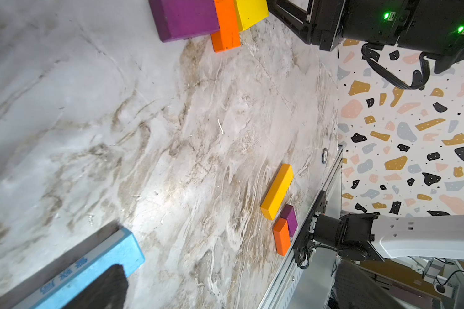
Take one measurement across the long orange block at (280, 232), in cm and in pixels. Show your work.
Real size ≈ 6.8 cm
Edges: (279, 219), (284, 255)
Apparent size = sqrt((284 - 279)^2 + (255 - 219)^2) = 36 px
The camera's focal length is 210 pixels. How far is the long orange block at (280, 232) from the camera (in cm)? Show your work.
Distance from the camera = focal length * real size / apparent size = 210 * 6.8 / 36 = 39.7 cm
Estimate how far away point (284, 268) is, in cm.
43.5
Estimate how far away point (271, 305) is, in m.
0.407
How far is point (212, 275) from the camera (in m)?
0.257
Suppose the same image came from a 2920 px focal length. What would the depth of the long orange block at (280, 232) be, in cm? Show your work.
Distance from the camera = focal length * real size / apparent size = 2920 * 6.8 / 36 = 551.6 cm
